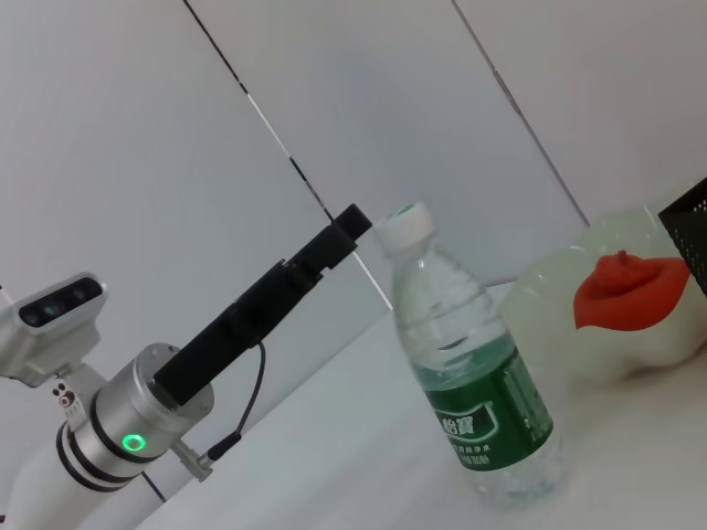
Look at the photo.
1. Tell me how much more distant the point at (x=157, y=207) is than the point at (x=358, y=452).
A. 54.2cm
B. 190.4cm
C. 101.6cm
D. 28.9cm
D
2. Could you work out the distance between the point at (x=154, y=41) and the point at (x=449, y=340)?
A. 151.4cm
B. 72.9cm
B
3. At what distance from the camera does the point at (x=252, y=430) appear?
A. 60.2cm
B. 129.2cm
C. 88.2cm
C
4. Determine the additional camera distance of the point at (x=67, y=28) over the point at (x=449, y=340).
A. 107.2cm
B. 50.1cm
C. 23.4cm
D. 10.9cm
B
5. camera to the point at (x=154, y=41) distance pls
A. 142.4cm
B. 59.1cm
C. 221.1cm
D. 91.7cm
D
6. What is the depth value of the point at (x=93, y=105)?
A. 133.9cm
B. 87.0cm
C. 206.1cm
B
